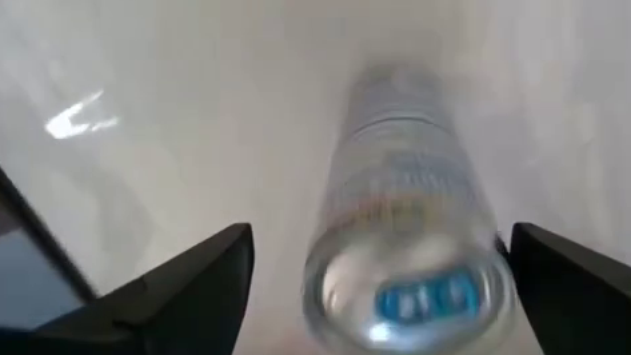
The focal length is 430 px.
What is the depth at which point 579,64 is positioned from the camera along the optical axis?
0.18m

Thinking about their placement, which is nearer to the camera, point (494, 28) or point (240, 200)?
point (494, 28)

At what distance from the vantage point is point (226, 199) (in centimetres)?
24.6

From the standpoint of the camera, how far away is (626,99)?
0.611ft

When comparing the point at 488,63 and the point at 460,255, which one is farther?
the point at 488,63

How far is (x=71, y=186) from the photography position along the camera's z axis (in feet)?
0.84

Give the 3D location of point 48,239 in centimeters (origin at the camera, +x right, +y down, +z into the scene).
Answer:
(-16.4, 3.8, 28.0)

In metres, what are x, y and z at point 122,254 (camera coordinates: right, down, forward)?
(-0.119, 0.047, 0.278)

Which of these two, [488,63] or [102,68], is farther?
[102,68]

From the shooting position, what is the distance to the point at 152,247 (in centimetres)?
27.2

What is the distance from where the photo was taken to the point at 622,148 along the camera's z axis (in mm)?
197

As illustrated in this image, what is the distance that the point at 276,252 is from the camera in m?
0.26

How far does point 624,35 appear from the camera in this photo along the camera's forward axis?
0.571ft

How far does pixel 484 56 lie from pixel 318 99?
79 mm

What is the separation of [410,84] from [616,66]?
9.1cm

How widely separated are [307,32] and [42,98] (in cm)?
14.4

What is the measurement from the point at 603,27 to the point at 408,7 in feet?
0.28
